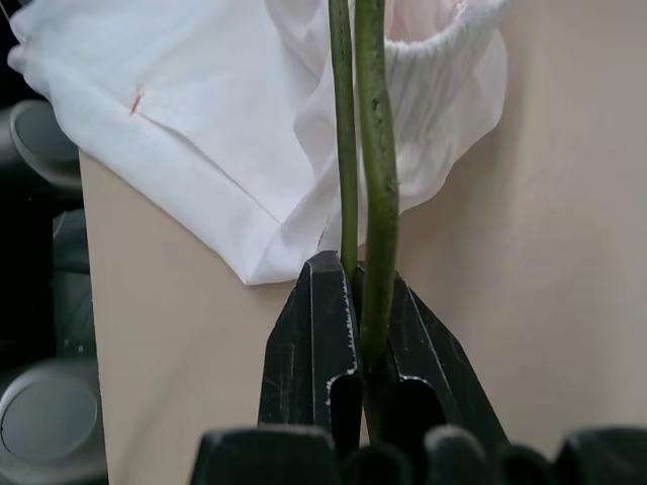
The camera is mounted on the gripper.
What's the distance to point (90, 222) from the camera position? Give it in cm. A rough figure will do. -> I'd estimate 19 cm.
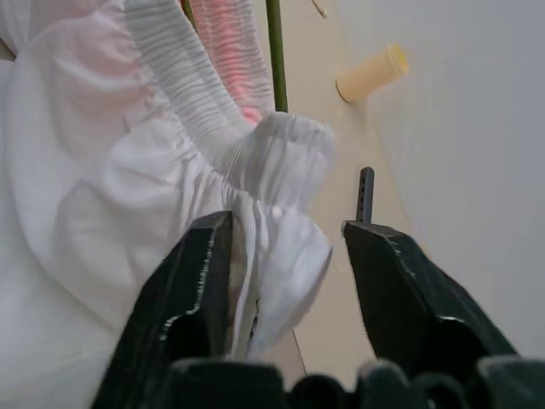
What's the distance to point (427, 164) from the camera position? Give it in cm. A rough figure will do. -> I'd estimate 62 cm.
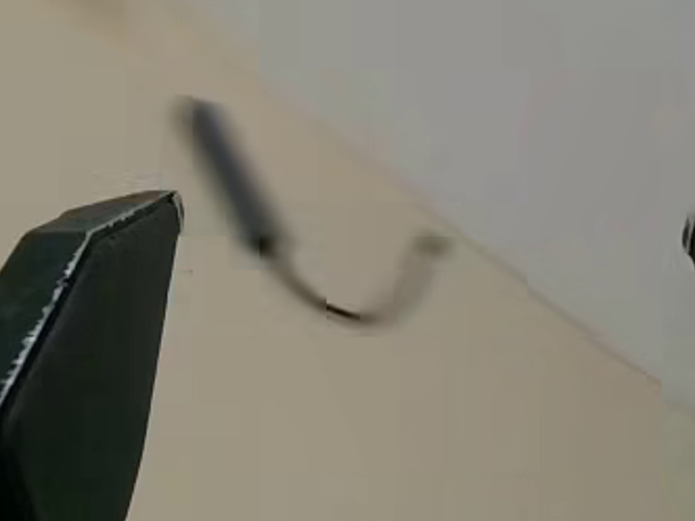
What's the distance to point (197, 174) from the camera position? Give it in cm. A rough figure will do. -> I'd estimate 55 cm.
